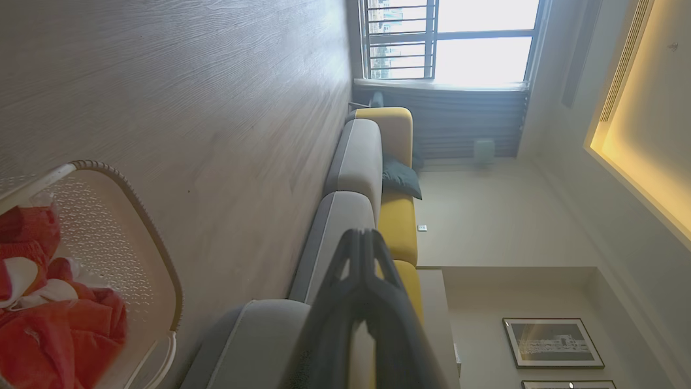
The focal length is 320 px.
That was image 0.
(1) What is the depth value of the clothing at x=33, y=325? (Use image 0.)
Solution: About 0.36 meters.
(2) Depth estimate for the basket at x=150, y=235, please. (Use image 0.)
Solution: About 0.48 meters.
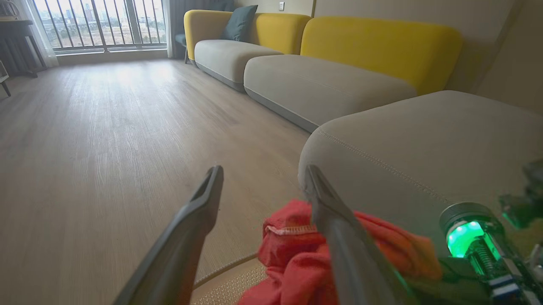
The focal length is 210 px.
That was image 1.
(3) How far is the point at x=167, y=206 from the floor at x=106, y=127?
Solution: About 0.85 meters.
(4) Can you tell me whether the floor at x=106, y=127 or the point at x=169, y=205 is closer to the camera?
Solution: The point at x=169, y=205.
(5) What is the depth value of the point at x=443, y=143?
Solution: About 0.52 meters.
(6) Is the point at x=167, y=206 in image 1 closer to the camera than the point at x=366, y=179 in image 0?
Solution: Yes.
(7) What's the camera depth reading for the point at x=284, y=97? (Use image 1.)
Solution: About 1.34 meters.
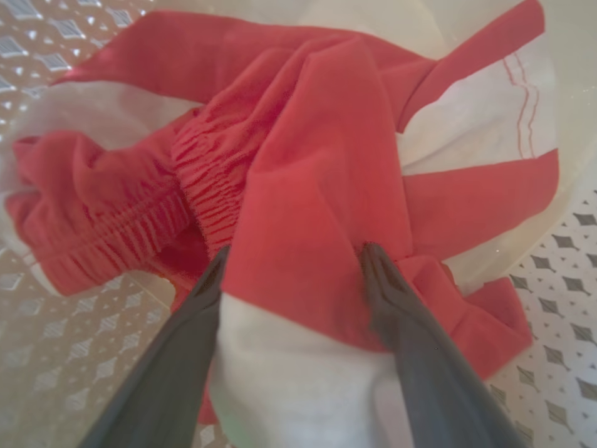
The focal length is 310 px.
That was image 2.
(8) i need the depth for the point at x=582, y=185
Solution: About 0.13 meters.
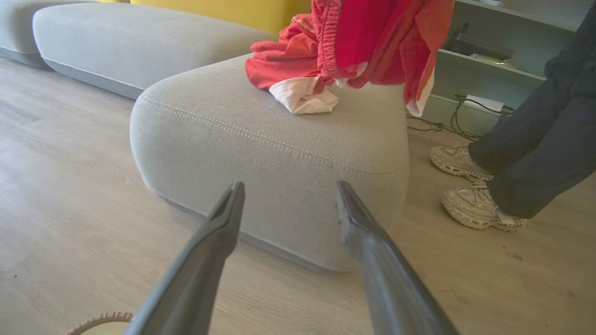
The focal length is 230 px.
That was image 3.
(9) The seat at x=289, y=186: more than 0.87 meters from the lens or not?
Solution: No.
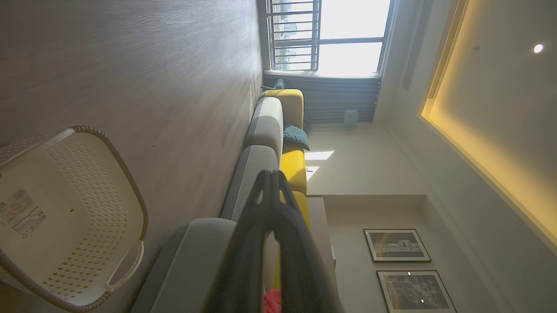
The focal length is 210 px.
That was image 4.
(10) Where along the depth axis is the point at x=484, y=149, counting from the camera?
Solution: About 2.23 meters.
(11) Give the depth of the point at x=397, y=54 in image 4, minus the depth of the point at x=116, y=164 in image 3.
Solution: 2.61 meters.
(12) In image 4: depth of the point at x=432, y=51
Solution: About 2.90 meters.
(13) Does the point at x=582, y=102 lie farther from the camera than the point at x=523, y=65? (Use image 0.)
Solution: No.
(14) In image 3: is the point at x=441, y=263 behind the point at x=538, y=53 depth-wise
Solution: No.
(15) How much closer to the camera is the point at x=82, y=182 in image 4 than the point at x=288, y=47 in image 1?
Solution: 1.48 meters.
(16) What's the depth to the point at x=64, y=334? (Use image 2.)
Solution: About 0.13 meters.
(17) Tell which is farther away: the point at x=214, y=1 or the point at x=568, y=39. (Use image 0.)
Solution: The point at x=568, y=39.
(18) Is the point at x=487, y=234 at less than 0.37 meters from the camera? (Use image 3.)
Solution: No.
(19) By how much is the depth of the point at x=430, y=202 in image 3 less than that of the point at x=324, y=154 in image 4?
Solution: 2.42 meters.
